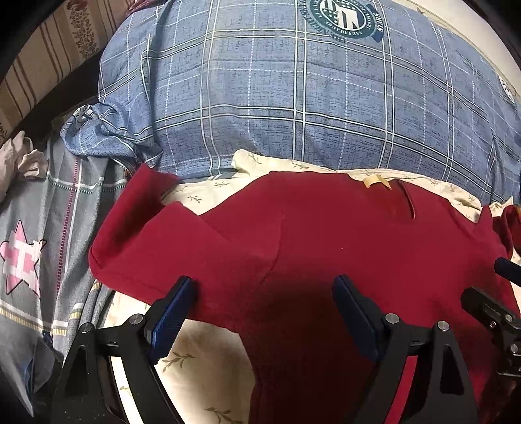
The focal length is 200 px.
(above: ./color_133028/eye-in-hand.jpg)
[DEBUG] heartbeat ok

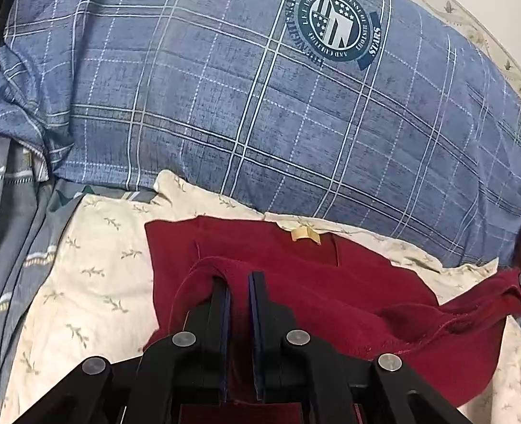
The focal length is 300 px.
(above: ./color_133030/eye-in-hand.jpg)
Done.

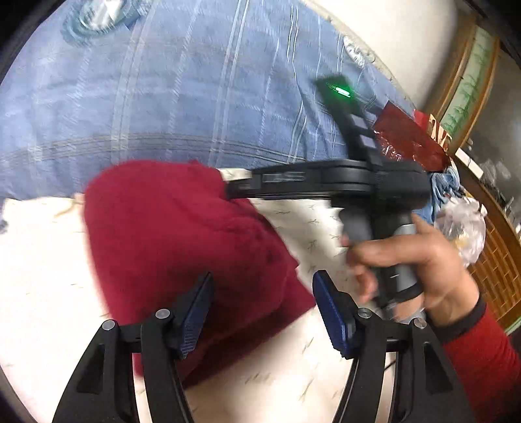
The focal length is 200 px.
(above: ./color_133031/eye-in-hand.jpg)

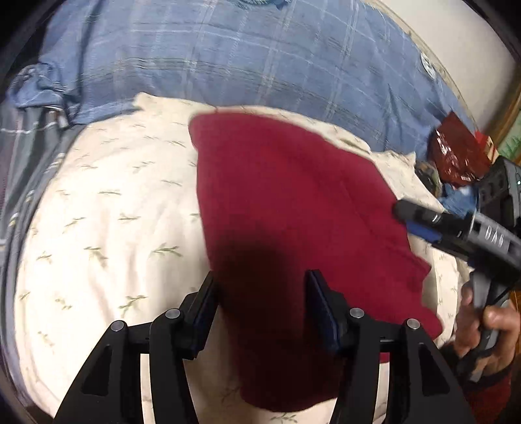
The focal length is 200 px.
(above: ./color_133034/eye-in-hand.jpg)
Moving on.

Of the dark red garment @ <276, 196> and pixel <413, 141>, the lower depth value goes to the dark red garment @ <276, 196>.
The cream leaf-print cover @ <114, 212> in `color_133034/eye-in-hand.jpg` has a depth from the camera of 14.2 cm.
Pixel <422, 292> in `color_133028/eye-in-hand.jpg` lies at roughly 12.7 cm from the camera.
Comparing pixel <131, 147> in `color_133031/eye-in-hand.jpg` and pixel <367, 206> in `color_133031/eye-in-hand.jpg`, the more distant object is pixel <131, 147> in `color_133031/eye-in-hand.jpg`.
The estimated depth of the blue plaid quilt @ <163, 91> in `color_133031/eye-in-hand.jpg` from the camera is 20.8 cm.
